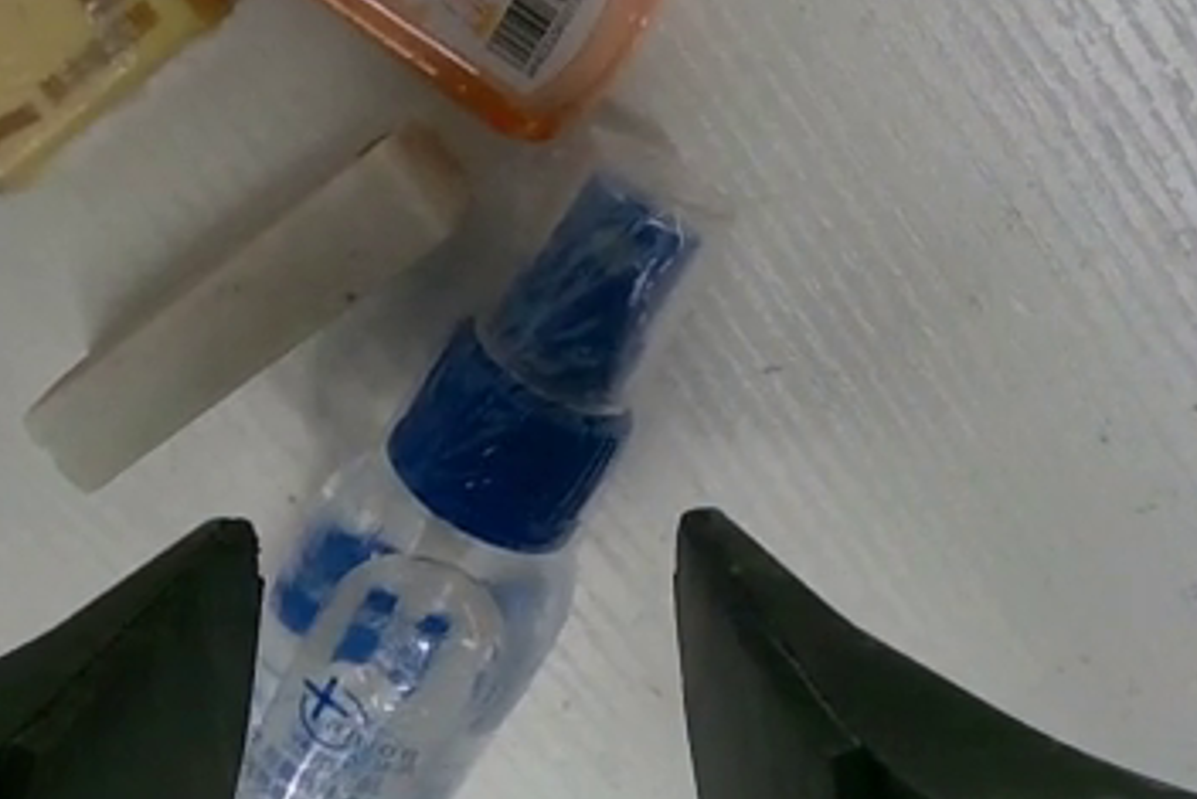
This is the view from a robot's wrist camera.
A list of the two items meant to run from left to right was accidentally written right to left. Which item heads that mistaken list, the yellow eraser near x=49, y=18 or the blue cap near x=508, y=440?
The blue cap.
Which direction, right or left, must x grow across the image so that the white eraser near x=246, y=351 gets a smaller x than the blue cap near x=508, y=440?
Right.
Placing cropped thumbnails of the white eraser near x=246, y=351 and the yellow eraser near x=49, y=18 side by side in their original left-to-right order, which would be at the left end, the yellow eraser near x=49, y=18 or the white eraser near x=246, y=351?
The yellow eraser.
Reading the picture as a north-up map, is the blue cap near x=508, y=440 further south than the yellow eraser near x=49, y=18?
Yes.
